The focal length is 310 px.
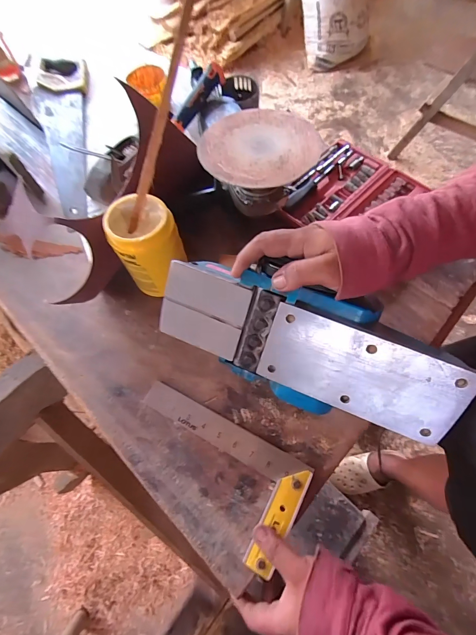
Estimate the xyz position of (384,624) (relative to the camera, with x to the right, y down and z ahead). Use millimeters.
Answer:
(135, 282, 284)

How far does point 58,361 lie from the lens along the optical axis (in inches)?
19.10

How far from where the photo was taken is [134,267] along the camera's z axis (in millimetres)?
445

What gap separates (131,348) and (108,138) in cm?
50.5

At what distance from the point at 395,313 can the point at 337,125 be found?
1728 mm

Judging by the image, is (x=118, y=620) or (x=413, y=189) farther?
(x=118, y=620)

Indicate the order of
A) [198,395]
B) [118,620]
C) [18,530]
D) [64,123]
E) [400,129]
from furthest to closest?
[400,129]
[18,530]
[118,620]
[64,123]
[198,395]

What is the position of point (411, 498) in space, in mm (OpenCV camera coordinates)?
(592, 617, 1052)

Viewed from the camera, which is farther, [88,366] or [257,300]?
[88,366]

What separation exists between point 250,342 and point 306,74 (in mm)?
2317

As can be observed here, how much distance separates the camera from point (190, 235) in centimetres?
56.7

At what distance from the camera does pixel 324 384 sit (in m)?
0.359

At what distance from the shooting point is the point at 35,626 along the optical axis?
95.0cm

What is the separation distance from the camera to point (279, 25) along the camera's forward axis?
213.2 centimetres

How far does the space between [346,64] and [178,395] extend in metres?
2.457

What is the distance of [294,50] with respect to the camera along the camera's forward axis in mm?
2127

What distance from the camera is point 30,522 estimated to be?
1073 millimetres

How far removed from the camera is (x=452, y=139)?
1698 mm

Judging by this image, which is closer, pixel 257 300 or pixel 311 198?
pixel 257 300

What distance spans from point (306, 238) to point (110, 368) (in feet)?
1.166

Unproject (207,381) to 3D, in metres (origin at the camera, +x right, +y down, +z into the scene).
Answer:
(-0.046, 0.096, 0.464)

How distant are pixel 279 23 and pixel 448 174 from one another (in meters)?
1.606

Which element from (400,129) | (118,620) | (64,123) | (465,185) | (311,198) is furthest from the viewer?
(400,129)
